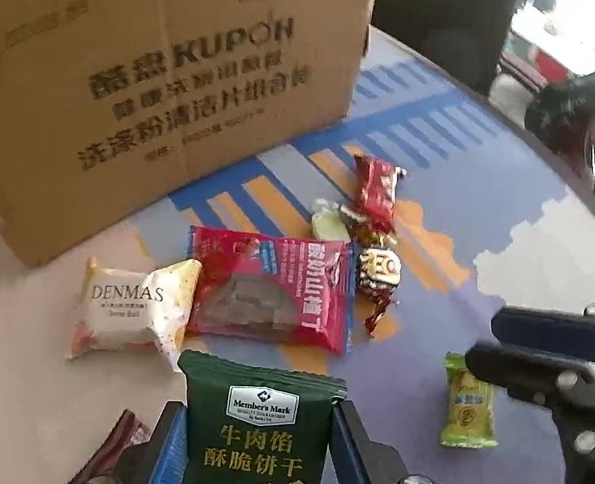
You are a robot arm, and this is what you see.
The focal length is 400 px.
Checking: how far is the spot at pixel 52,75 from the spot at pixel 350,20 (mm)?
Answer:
About 157 mm.
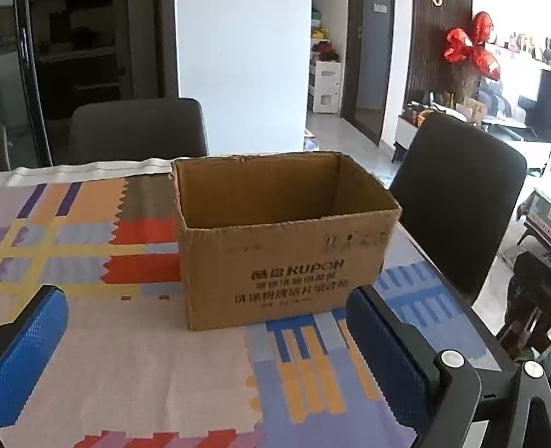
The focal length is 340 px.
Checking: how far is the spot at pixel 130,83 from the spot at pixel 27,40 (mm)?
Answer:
About 597 mm.
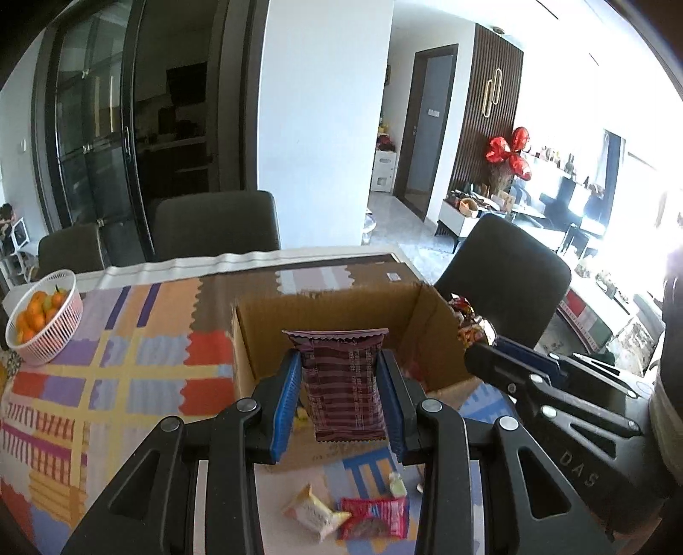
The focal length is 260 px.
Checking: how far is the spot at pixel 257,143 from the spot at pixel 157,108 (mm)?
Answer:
About 2798 mm.
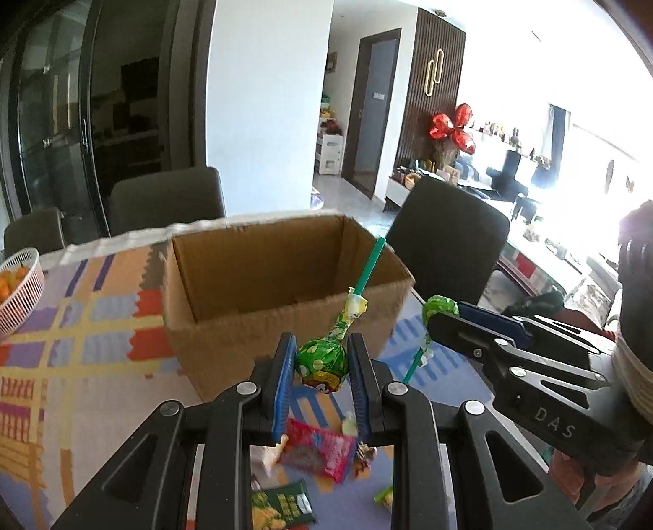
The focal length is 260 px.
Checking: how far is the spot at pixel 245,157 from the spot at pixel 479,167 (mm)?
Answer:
About 3271 mm.
